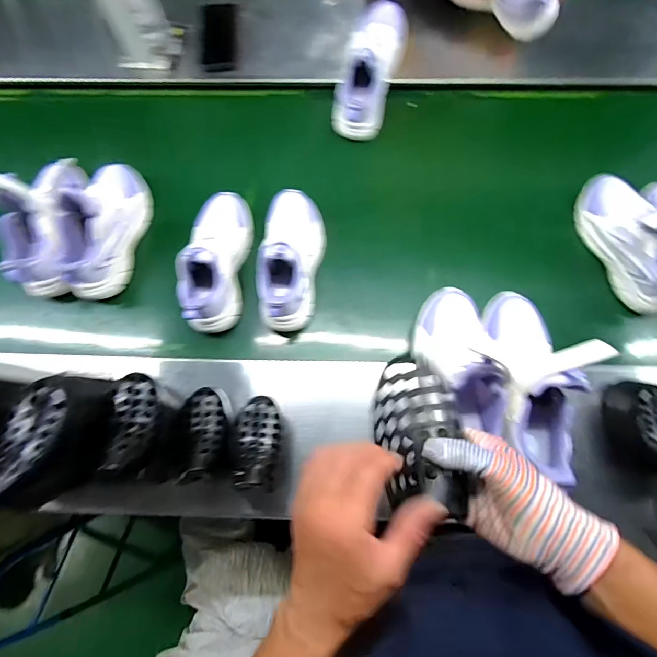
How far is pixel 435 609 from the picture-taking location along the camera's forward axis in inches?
12.17

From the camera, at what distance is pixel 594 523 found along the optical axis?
11.98 inches

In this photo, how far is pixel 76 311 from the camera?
0.73 meters

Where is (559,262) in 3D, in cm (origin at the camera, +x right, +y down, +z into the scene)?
(41.4, -11.8, 69.5)

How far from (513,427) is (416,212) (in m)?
0.43

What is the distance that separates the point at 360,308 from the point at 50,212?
524 mm

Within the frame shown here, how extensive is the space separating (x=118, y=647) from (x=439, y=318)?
1.48 m

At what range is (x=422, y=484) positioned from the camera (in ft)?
1.10

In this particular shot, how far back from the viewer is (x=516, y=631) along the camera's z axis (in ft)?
0.89

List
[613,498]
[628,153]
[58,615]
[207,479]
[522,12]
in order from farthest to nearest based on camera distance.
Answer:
[58,615]
[628,153]
[522,12]
[613,498]
[207,479]

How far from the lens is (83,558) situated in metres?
1.22

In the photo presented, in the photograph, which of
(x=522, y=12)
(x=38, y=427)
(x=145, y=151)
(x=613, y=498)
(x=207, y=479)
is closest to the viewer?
(x=38, y=427)

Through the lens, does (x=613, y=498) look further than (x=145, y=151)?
No

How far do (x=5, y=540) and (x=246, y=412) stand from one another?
847mm

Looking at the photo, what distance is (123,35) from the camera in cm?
74.6

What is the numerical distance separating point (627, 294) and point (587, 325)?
7.8 cm

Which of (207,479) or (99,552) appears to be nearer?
(207,479)

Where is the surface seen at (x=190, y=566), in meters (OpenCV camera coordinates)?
(-0.364, 0.631, 1.058)

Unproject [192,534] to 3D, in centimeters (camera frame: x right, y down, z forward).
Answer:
(-36.0, 54.9, 106.2)

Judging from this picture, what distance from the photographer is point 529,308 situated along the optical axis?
1.955 feet

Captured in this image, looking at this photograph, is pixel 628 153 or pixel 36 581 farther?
pixel 36 581

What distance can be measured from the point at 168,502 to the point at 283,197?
516mm

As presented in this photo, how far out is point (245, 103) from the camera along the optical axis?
83.6cm
